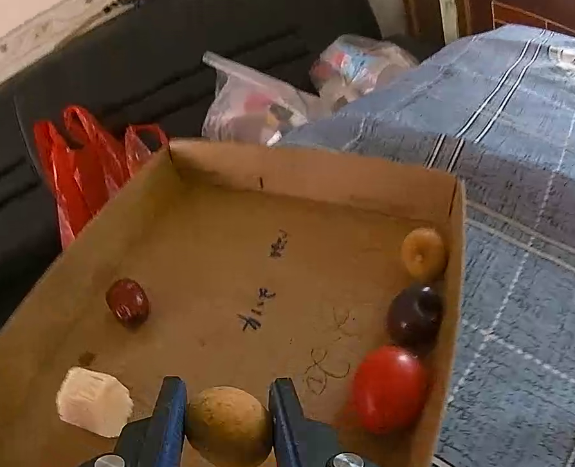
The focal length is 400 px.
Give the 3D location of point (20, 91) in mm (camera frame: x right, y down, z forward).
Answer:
(-669, -402, 820)

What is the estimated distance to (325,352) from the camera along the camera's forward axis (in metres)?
0.182

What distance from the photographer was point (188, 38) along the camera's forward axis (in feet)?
3.076

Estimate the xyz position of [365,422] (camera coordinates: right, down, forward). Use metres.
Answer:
(0.033, 0.074, 0.145)

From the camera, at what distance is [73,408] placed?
14.2 cm

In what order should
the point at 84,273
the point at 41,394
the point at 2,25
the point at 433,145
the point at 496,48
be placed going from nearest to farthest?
the point at 41,394
the point at 84,273
the point at 433,145
the point at 496,48
the point at 2,25

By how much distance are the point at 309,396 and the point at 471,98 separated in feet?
1.048

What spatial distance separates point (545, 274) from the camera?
19.5cm

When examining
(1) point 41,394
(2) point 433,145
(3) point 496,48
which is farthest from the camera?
(3) point 496,48

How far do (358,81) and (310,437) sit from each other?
2.823 feet

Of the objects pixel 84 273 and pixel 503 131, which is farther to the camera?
pixel 503 131

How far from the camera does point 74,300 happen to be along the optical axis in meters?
0.212

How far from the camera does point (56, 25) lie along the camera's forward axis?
36.57 inches

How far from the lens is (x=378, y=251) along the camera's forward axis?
224 mm

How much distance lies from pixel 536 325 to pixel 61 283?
266mm

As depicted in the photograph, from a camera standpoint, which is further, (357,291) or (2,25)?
(2,25)

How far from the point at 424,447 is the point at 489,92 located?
35.3cm

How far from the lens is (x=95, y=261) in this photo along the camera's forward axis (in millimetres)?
226

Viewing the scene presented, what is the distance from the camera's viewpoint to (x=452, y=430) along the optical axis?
0.486ft

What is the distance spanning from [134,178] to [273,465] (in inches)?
7.88

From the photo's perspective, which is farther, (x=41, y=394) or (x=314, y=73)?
(x=314, y=73)

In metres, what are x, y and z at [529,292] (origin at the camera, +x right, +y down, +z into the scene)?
(0.137, 0.027, 0.190)

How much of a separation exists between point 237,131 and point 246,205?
0.624 metres
